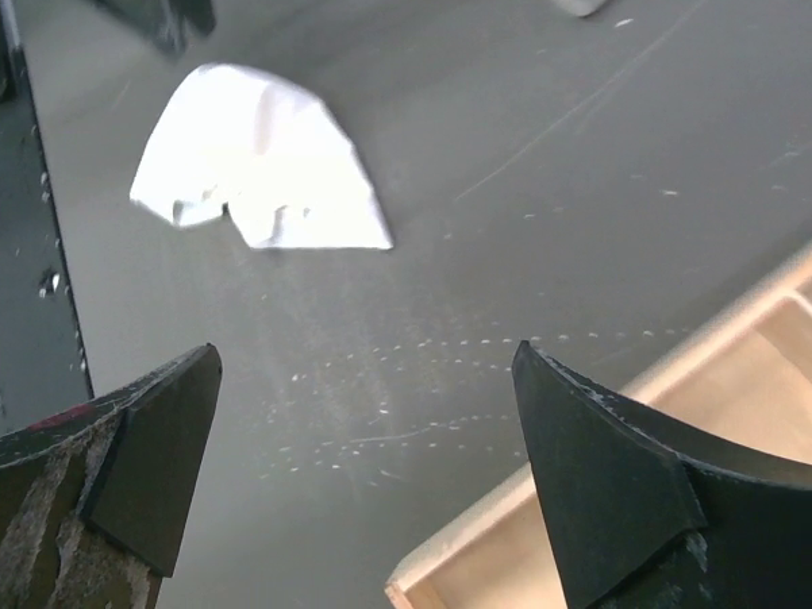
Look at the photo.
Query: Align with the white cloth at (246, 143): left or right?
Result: left
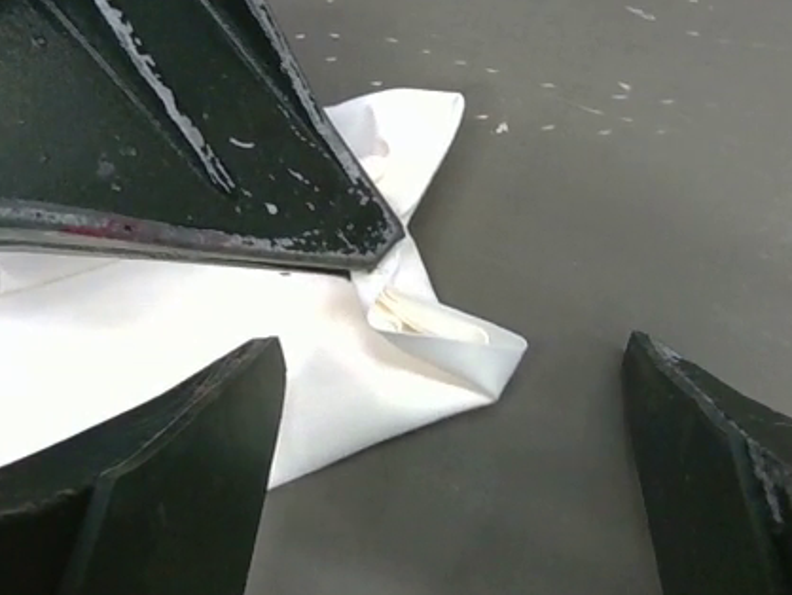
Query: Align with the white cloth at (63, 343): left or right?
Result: left
